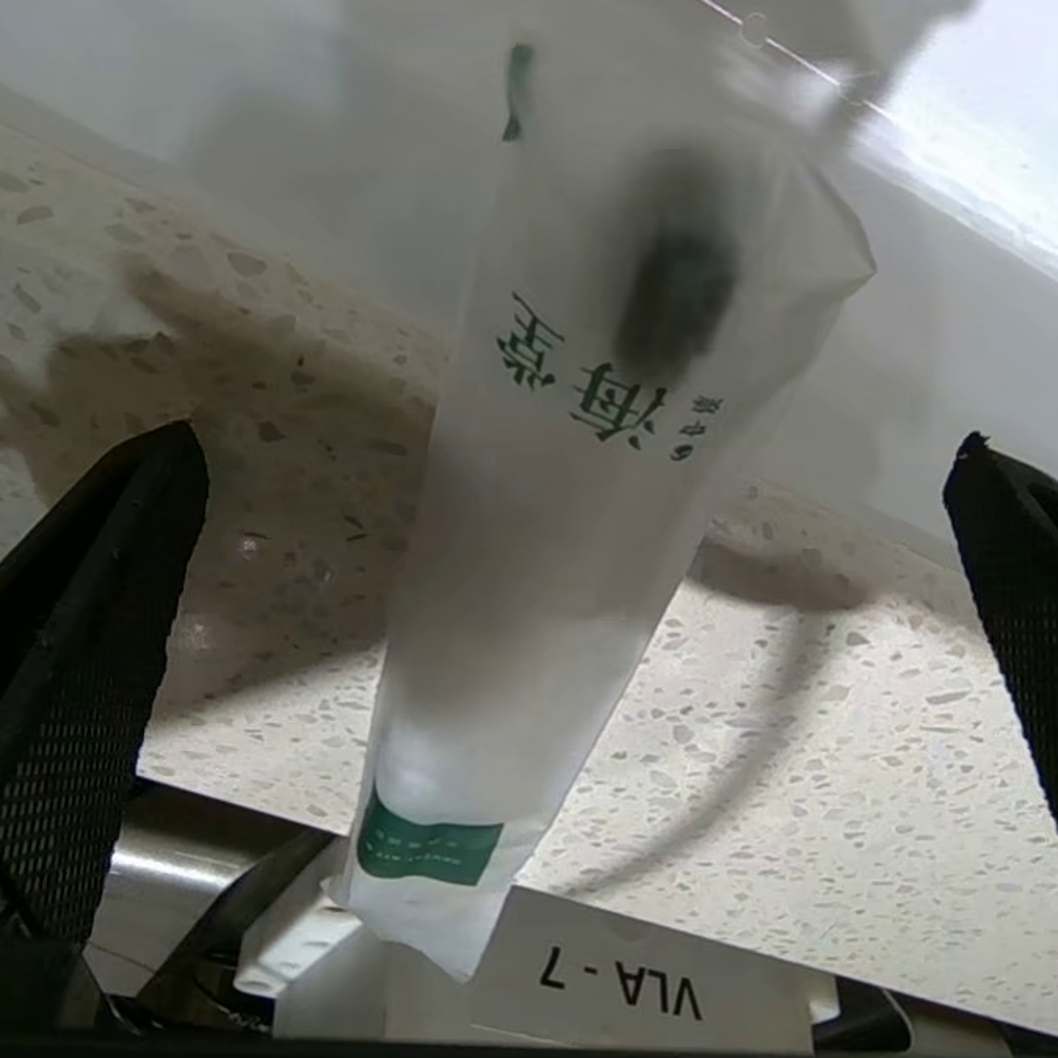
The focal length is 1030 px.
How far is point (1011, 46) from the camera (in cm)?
21.5
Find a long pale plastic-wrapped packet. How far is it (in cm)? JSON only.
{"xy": [673, 262], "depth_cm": 9.3}
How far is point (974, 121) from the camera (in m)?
0.227
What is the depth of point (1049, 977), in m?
0.263
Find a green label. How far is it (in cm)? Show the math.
Pixel: (442, 853)
Edge pixels: (360, 830), (487, 864)
Span in pixels = √((487 − 360)² + (864 − 830)²) = 131 px
Actual span ≈ 2.5 cm
Depth = focal length × actual span ÷ span in pixels = 1030 × 2.5 ÷ 131 = 19.7 cm
